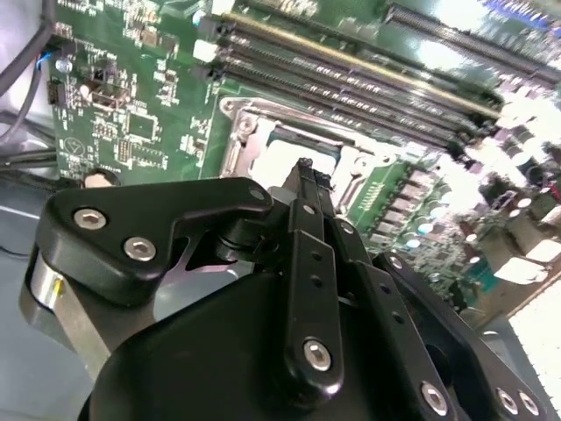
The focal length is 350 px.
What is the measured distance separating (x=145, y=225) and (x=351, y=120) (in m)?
0.14

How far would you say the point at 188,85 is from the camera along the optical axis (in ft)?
0.60

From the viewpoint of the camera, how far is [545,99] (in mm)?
175

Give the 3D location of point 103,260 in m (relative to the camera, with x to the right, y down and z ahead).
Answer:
(-0.034, 0.010, 0.067)

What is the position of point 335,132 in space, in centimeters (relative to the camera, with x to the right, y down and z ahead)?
(3.1, -4.2, 19.0)

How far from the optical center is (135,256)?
70 mm

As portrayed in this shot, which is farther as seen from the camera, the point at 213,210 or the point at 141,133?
the point at 141,133

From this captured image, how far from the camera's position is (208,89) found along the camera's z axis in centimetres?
18.4

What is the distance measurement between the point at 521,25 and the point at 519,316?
16.9 centimetres

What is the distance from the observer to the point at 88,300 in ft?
0.23

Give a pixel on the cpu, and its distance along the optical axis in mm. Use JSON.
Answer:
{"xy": [282, 160], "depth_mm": 199}

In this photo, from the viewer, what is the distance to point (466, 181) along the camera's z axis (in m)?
0.21

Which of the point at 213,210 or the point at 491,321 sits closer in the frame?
the point at 213,210

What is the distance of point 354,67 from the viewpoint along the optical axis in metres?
0.17

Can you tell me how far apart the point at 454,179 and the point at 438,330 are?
0.14m

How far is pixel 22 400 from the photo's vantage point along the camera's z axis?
6.41 inches

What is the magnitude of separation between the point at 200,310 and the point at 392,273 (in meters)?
0.07

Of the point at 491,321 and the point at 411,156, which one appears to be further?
the point at 491,321
